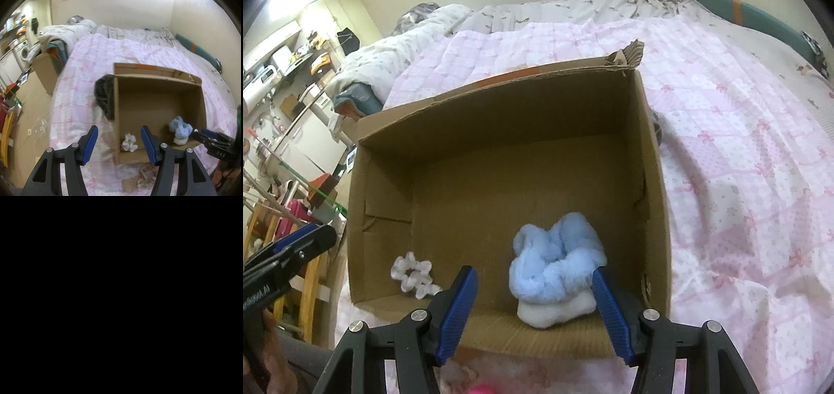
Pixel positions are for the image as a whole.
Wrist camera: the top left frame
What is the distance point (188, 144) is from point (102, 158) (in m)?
0.257

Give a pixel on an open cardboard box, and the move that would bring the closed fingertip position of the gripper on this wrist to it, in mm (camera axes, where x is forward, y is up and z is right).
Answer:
[116,105], offset (50, 29, -7)

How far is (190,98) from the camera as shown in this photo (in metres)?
0.270

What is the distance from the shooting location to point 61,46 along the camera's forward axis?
32.4 centimetres

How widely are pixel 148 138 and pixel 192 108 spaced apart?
29.2cm

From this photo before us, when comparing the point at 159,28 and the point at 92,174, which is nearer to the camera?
the point at 92,174

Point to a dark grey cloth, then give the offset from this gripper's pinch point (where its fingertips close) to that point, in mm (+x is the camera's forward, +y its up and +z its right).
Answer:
(104, 96), offset (182, 56, -52)

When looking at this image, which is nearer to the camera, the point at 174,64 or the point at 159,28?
the point at 174,64

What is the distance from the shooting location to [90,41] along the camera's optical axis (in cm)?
54.6

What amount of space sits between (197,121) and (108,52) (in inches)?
25.20

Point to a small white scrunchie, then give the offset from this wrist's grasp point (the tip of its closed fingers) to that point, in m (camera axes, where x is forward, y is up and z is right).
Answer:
(129, 142), offset (0.096, -0.071, 0.026)

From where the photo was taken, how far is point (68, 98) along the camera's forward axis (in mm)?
307

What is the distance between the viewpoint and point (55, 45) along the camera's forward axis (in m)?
0.287

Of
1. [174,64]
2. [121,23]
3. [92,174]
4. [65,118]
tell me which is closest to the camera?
[92,174]

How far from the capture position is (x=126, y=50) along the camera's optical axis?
0.590 meters

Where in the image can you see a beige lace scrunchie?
(146,174)

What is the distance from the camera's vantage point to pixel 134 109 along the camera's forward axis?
0.284 m

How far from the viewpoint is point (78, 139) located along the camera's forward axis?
23.6 centimetres

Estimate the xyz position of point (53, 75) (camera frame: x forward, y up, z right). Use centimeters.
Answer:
(62.2, 23.4, -56.3)

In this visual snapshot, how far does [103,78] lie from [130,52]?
1.249ft

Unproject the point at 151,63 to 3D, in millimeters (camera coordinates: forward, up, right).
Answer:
(509, 237, 195)
